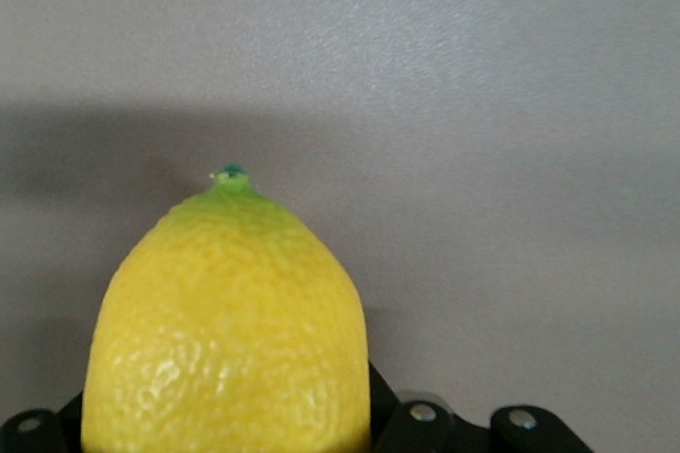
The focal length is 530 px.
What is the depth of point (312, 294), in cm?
10.6
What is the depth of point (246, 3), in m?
0.166
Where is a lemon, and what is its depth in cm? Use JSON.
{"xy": [227, 374], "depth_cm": 9.2}
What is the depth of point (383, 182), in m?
0.175
